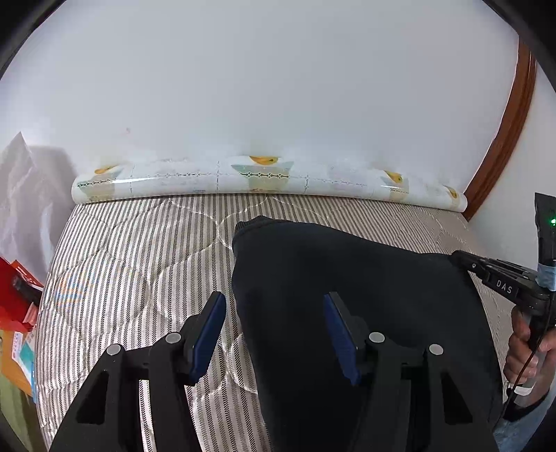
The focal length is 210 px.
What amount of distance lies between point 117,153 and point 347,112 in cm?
35.7

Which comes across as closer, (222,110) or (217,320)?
(217,320)

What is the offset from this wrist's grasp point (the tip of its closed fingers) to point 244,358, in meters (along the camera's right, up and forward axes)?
(-0.025, -0.075, 0.032)

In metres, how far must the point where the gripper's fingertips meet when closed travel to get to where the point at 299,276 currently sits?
0.03

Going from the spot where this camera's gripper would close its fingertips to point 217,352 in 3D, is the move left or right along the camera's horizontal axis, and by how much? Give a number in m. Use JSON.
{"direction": "left", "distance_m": 0.049}

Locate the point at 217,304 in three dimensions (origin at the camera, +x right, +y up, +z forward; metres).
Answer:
(-0.028, -0.035, 0.100)

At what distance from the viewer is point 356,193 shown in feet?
1.07

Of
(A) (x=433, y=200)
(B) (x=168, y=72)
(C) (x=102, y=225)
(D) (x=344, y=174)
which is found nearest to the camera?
(B) (x=168, y=72)

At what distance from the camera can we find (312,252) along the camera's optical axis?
0.17m

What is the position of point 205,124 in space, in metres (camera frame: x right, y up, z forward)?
(-0.092, 0.151, 0.251)

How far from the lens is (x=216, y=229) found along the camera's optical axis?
25.3 centimetres

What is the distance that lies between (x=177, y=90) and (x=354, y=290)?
29.7cm

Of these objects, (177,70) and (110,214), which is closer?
(177,70)

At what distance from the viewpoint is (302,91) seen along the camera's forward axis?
0.790ft

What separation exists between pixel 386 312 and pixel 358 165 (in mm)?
282

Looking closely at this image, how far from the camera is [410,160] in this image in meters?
0.35

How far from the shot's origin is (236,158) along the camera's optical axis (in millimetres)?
282

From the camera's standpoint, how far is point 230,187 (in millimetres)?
277

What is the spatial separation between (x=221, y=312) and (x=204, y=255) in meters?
0.13

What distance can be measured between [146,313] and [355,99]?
385 mm

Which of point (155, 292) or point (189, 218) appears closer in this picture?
point (155, 292)

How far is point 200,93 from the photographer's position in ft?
0.71

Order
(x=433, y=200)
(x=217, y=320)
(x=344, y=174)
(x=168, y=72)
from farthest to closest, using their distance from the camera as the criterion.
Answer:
(x=433, y=200)
(x=344, y=174)
(x=168, y=72)
(x=217, y=320)

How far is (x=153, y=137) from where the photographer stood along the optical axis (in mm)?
242

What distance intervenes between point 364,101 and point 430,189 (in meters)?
0.26

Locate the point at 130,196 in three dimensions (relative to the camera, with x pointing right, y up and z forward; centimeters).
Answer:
(-20.3, 5.4, 24.8)

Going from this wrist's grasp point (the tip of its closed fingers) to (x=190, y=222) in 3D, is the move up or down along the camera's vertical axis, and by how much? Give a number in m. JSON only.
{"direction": "up", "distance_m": 0.050}
